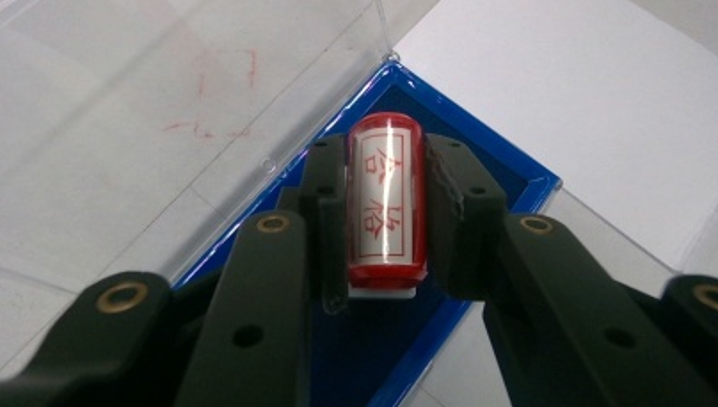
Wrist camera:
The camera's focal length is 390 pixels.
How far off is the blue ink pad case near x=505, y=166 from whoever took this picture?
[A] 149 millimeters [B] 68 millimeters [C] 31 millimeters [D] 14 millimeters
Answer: [A]
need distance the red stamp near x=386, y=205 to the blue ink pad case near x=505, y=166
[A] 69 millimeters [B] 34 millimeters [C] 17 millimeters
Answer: [A]
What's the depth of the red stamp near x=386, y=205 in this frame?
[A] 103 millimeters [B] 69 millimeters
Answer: [A]
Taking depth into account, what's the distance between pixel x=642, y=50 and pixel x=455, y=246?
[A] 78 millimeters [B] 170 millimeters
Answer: [B]
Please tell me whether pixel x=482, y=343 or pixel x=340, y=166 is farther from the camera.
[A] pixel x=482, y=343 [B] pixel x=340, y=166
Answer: [A]
